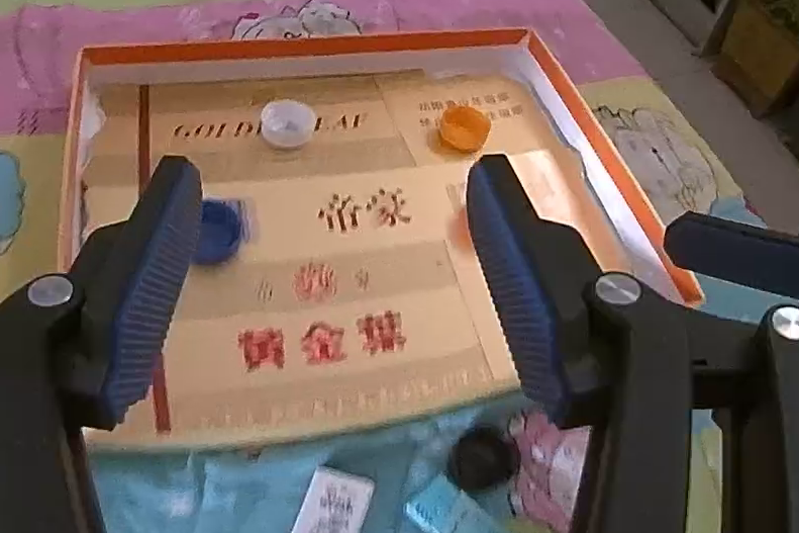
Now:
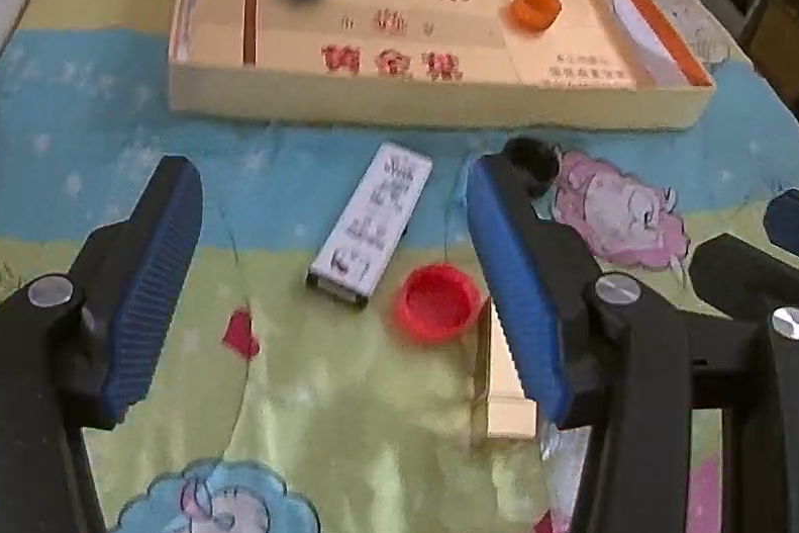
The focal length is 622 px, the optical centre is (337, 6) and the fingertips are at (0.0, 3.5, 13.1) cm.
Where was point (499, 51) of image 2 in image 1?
[449, 290]
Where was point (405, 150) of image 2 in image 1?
[342, 475]
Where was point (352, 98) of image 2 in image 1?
[277, 416]
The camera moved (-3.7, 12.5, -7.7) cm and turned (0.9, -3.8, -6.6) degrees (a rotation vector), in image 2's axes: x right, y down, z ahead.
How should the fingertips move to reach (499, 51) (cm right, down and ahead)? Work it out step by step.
In image 1: (449, 290)
Lens distortion: too large to triangulate
Estimated depth: about 35.0 cm
Right of the camera: about 9.4 cm
Down from the camera: about 2.5 cm
From the fingertips = (right, down, depth) - fingertips = (9.4, 2.5, 35.0) - (0.0, 3.5, 13.1) = (9.4, -1.0, 21.9) cm
Between the fingers? no
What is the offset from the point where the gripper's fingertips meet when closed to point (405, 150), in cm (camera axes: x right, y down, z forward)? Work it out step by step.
In image 1: (342, 475)
Lens distortion: too large to triangulate
Estimated depth: about 26.8 cm
Right of the camera = (x - centre x) * depth / focal length = (405 - 337) * 26.8 / 622 = 2.9 cm
Down from the camera = (y - centre y) * depth / focal length = (150 - 6) * 26.8 / 622 = 6.2 cm
From the fingertips = (right, down, depth) - fingertips = (2.9, 6.2, 26.8) - (0.0, 3.5, 13.1) = (2.9, 2.7, 13.7) cm
Between the fingers? no
